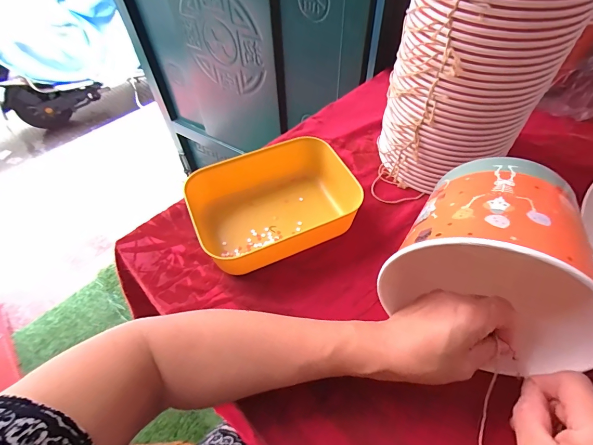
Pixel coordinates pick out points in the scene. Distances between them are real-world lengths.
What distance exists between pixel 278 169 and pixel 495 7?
28.1 cm

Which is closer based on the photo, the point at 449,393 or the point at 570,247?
the point at 570,247

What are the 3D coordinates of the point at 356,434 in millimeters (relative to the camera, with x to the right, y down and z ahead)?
(51, 183, 287)

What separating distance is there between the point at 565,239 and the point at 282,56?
2.159 ft

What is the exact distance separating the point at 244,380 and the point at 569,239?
26.5 centimetres

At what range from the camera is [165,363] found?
0.271 metres

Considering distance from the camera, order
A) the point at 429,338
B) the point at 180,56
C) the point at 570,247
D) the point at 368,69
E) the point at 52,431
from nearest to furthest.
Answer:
the point at 52,431, the point at 570,247, the point at 429,338, the point at 368,69, the point at 180,56

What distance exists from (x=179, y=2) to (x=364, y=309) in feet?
2.736

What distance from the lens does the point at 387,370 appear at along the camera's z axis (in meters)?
0.270

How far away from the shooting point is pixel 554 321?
288mm

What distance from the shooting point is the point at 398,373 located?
0.270 m

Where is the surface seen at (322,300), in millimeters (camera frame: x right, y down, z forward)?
(28, 87, 368)

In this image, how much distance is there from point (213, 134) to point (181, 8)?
39.4 centimetres

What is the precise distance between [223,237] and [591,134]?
22.48 inches

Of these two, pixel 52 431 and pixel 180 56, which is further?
pixel 180 56

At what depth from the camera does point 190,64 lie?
3.149 feet

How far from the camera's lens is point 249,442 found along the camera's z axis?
47.7 centimetres

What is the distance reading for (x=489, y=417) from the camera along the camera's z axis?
0.287 metres

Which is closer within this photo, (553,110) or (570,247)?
(570,247)

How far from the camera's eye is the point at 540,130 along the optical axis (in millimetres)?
517

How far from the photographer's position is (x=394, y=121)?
1.396 feet

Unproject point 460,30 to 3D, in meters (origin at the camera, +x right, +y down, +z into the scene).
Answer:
(0.147, -0.173, 0.300)

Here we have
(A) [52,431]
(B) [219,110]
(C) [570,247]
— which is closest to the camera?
(A) [52,431]
